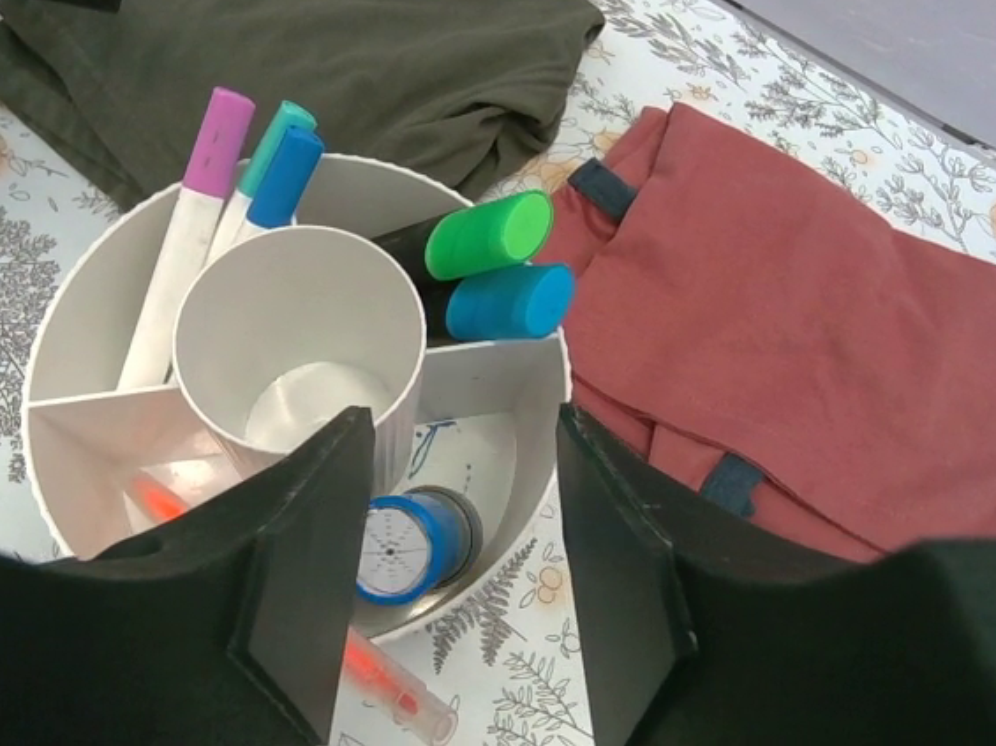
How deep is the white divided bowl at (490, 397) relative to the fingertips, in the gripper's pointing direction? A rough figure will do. 6 centimetres
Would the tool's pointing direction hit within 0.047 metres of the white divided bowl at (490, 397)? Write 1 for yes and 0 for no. 0
